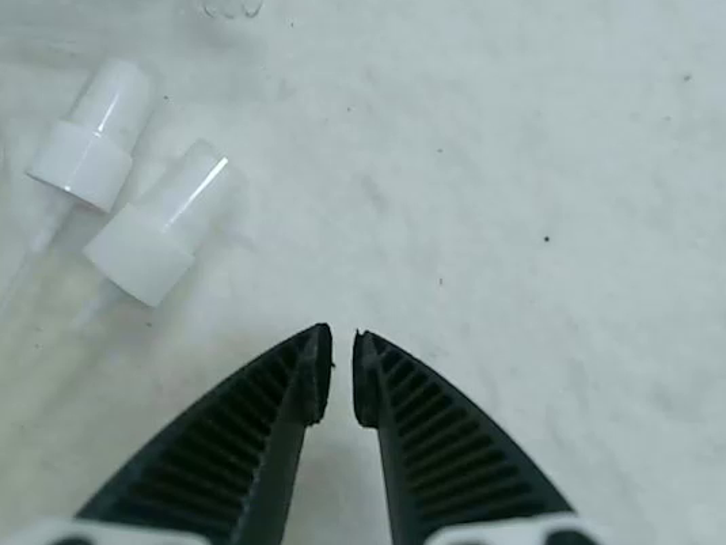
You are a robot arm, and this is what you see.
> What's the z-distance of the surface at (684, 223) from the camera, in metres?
0.150 m.
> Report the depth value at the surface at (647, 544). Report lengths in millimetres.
137 mm.
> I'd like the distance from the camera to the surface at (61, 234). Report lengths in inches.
7.1 in.
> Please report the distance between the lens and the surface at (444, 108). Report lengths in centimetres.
16.8 cm.
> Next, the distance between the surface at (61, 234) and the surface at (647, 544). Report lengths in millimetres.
173 mm.
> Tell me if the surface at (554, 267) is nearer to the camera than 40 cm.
Yes.
